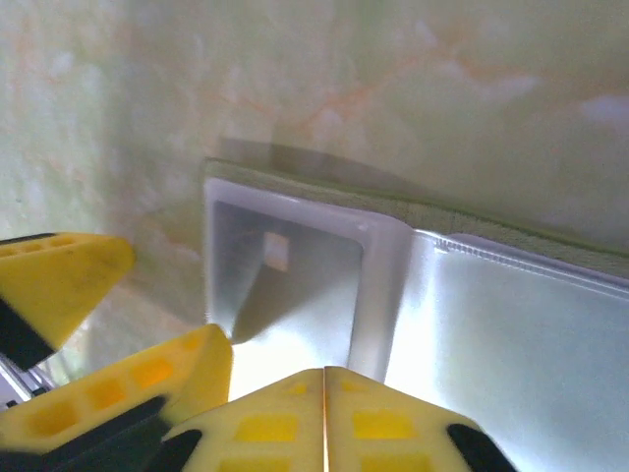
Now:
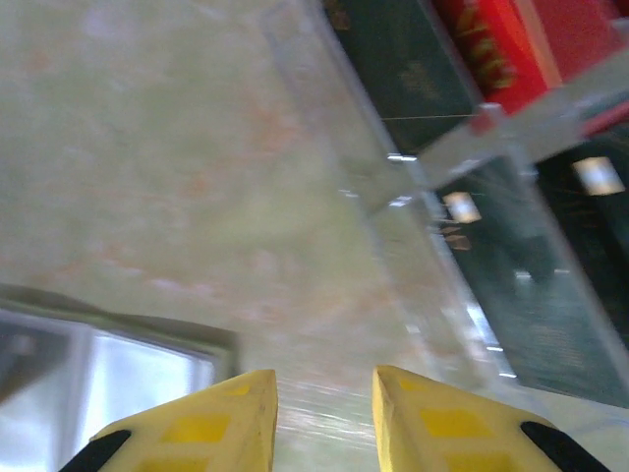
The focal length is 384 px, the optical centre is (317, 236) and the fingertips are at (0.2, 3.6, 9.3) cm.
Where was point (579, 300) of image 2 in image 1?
out of view
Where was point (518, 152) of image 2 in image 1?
out of view
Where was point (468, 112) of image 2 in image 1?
out of view
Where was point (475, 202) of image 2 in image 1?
out of view
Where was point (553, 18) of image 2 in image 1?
out of view
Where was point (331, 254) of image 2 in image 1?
out of view
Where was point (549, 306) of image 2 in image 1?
out of view
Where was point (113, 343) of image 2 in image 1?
[466, 267]
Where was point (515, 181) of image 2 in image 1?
out of view
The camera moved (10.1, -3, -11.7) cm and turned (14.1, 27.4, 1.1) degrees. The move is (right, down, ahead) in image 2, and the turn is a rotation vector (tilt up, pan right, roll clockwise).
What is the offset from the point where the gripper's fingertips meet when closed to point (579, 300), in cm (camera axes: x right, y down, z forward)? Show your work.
Match in image 1: out of view, so can't triangulate
Depth by eye ≈ 11.8 cm
Right of the camera ≈ 8.2 cm
Down from the camera ≈ 2.0 cm
From the fingertips = (right, down, depth) - fingertips = (8.2, 2.0, 11.8) - (0.2, 3.6, 9.3) = (8.0, -1.6, 2.5) cm
Is that point where the fingertips would close? no
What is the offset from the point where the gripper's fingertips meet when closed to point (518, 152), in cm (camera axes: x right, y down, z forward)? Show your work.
Match in image 1: out of view, so can't triangulate
Depth by eye ≈ 11.8 cm
Right of the camera = (x - centre x) * depth / focal length = (518 - 317) * 11.8 / 384 = 6.2 cm
Down from the camera = (y - centre y) * depth / focal length = (152 - 236) * 11.8 / 384 = -2.6 cm
From the fingertips = (right, down, depth) - fingertips = (6.2, -2.6, 11.8) - (0.2, 3.6, 9.3) = (6.0, -6.2, 2.5) cm
Is that point where the fingertips would close? no
